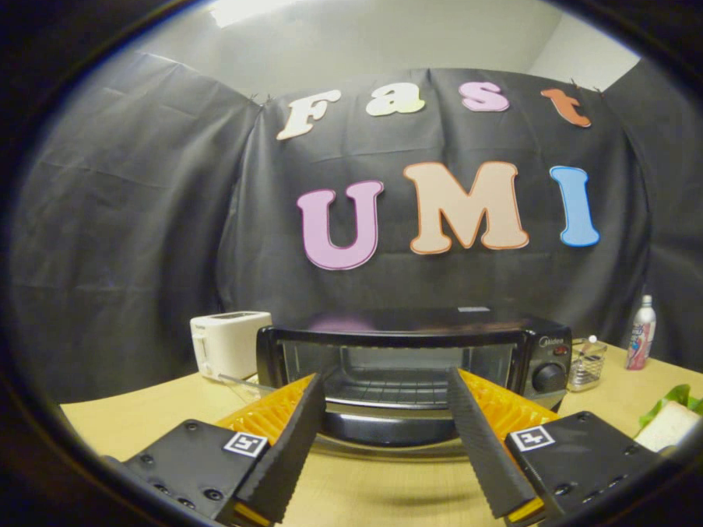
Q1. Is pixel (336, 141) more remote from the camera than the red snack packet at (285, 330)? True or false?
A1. I can't tell, because I don't see any red snack packet.

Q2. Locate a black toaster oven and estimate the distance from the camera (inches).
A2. (546, 350), 6.5in

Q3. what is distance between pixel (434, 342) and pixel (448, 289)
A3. A straight line from pixel (434, 342) to pixel (448, 289) would be 20.0in long.

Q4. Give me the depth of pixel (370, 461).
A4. In camera coordinates, pixel (370, 461) has a depth of 8.5in.

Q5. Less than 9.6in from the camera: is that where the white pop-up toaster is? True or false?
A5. false

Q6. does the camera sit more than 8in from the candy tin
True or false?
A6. This image doesn't seem to have a candy tin in it.

